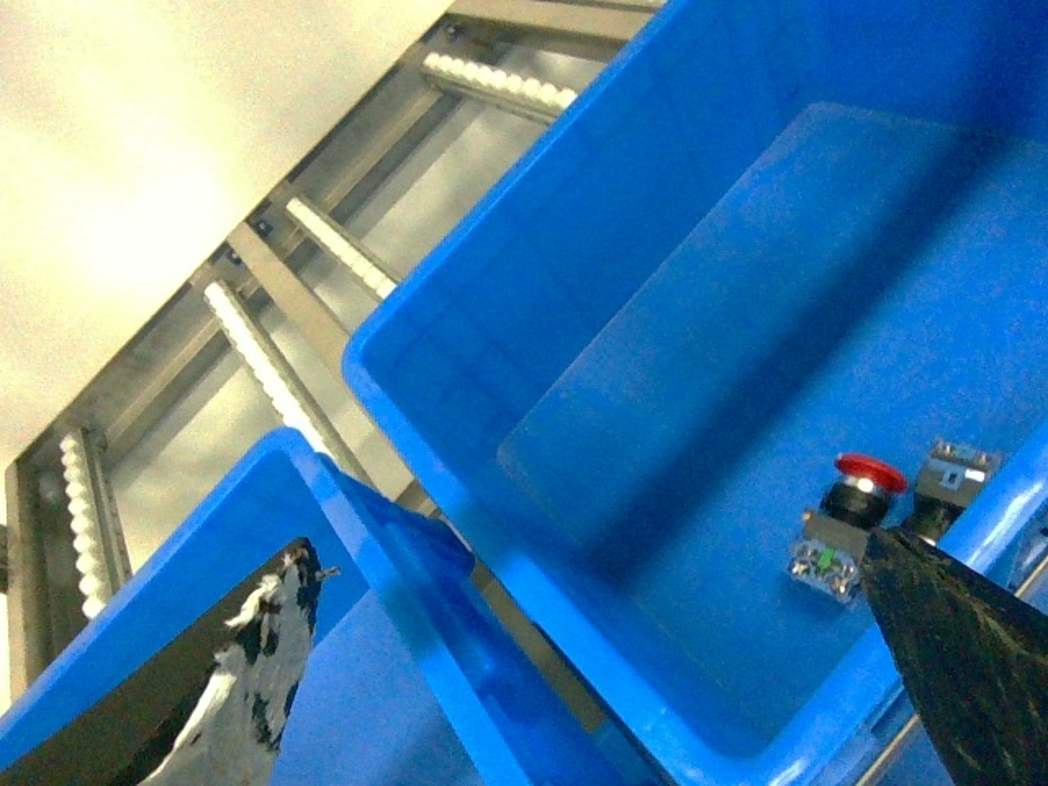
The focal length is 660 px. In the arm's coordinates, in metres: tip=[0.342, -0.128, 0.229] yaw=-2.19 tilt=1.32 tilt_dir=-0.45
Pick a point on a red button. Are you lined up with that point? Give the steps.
Red button: at (849, 519)
Where the gripper would land if it went straight down: (840, 756)
Error right in the picture ≈ 0.014 m
Error up in the picture ≈ 0.135 m
Picture right, in the arm's axes = (cos(yaw), sin(yaw)) = (cos(-2.19), sin(-2.19)) = (-0.580, -0.814)
Picture up, in the arm's axes = (-sin(yaw), cos(yaw)) = (0.814, -0.580)
Move = error right × picture right + error up × picture up = 0.014 × (-0.580, -0.814) + 0.135 × (0.814, -0.580) = (0.102, -0.090) m
New position = tip + move = (0.342, -0.128) + (0.102, -0.090) = (0.444, -0.218) m
Length of the move = √(0.102² + (-0.090)²) = 0.136 m
Lined up (within 0.02 m)? 0.136 ≥ 0.02, so no
